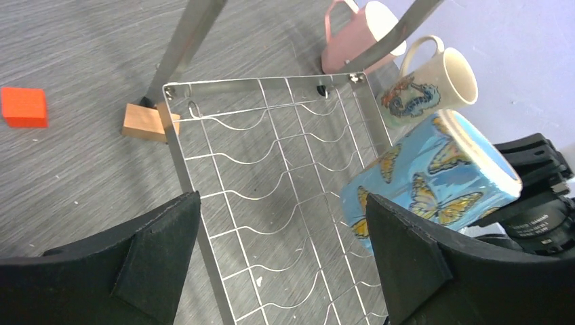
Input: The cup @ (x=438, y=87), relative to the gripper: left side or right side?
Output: right
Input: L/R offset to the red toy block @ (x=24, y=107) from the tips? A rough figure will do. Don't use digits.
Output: left by two hundred seven millimetres
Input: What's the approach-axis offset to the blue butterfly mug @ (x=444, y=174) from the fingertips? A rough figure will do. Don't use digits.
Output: forty millimetres
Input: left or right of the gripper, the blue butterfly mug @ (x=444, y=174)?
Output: right
